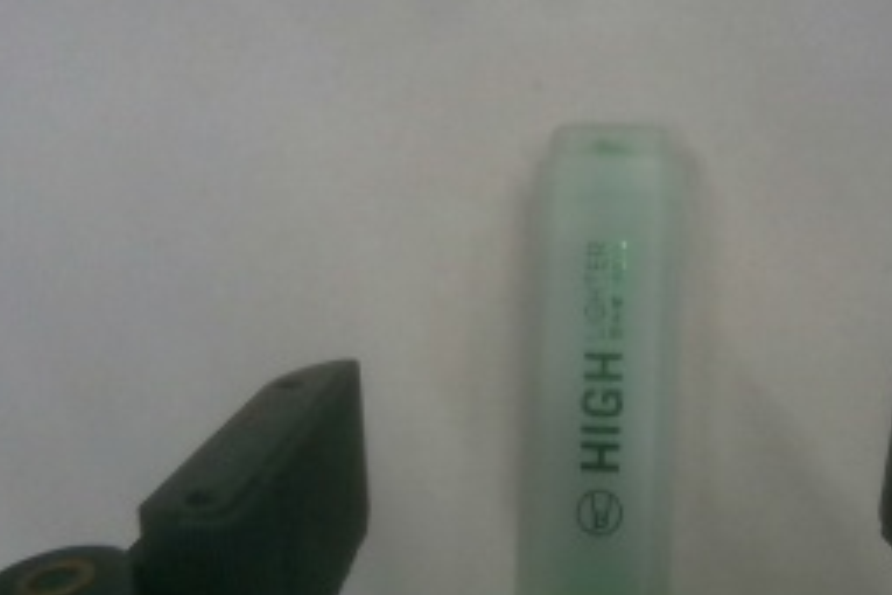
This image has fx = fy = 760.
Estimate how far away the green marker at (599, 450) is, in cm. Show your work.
Physical size ≈ 2.2 cm
Edge pixels: (534, 448), (670, 453)
Apparent size = √((670 − 534)² + (453 − 448)²) = 136 px
Depth = focal length × physical size ÷ apparent size = 760 × 2.2 ÷ 136 = 12.3 cm
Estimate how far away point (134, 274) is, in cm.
14.3
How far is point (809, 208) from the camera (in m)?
0.135
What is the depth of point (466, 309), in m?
0.137
